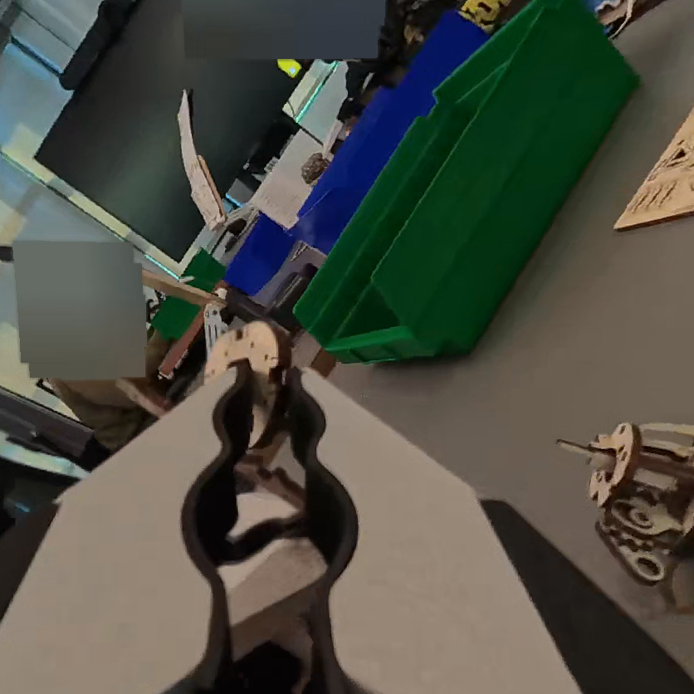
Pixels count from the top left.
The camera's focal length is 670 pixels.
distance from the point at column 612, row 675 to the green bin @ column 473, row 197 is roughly 48.2 cm
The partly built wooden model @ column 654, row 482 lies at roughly 25.9 cm from the camera.
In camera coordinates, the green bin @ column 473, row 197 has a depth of 52.7 cm.
